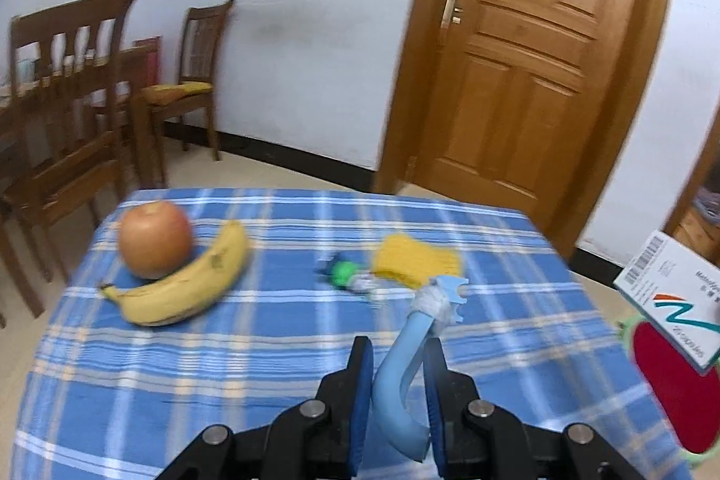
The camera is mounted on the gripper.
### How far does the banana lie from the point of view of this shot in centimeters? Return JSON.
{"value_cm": 19.5}

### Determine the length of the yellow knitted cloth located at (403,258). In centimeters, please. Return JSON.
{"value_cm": 7.7}

